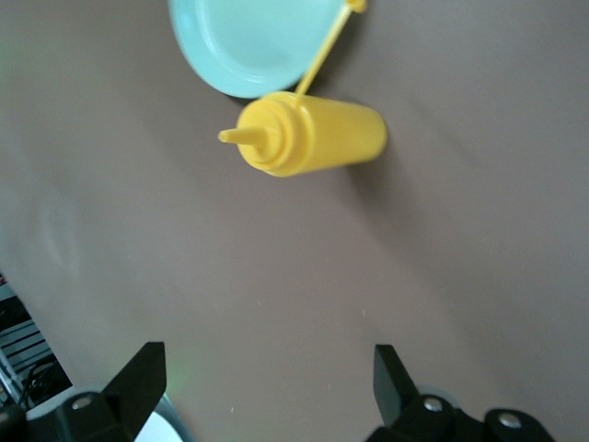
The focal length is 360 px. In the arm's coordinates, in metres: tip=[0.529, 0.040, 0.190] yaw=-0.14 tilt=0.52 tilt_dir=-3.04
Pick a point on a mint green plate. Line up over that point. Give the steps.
Mint green plate: pixel (222, 55)
Going straight down, the gripper lands at: (384, 244)
Gap right in the image ≈ -0.174 m
Gap up in the image ≈ 0.179 m
Image right, in the arm's axes = (cos(yaw), sin(yaw)) = (cos(-0.14), sin(-0.14)) = (0.990, -0.140)
Image up, in the arm's axes = (-sin(yaw), cos(yaw)) = (0.140, 0.990)
Move = gap right * image right + gap up * image up = -0.174 * (0.990, -0.140) + 0.179 * (0.140, 0.990) = (-0.147, 0.202) m
Target = tip + move = (0.529, 0.040) + (-0.147, 0.202) = (0.382, 0.242) m
Distance to move = sqrt((-0.147)^2 + 0.202^2) = 0.250 m
Lined up already (within 0.02 m)? 0.250 >= 0.02, so no
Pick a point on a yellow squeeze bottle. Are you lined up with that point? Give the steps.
Yellow squeeze bottle: pixel (313, 138)
Going straight down, the gripper lands at: (384, 244)
Gap right in the image ≈ -0.007 m
Gap up in the image ≈ 0.095 m
Image right, in the arm's axes = (cos(yaw), sin(yaw)) = (cos(-0.14), sin(-0.14)) = (0.990, -0.140)
Image up, in the arm's axes = (-sin(yaw), cos(yaw)) = (0.140, 0.990)
Move = gap right * image right + gap up * image up = -0.007 * (0.990, -0.140) + 0.095 * (0.140, 0.990) = (0.006, 0.095) m
Target = tip + move = (0.529, 0.040) + (0.006, 0.095) = (0.535, 0.135) m
Distance to move = sqrt(0.006^2 + 0.095^2) = 0.095 m
Lined up (within 0.02 m)? 0.095 >= 0.02, so no
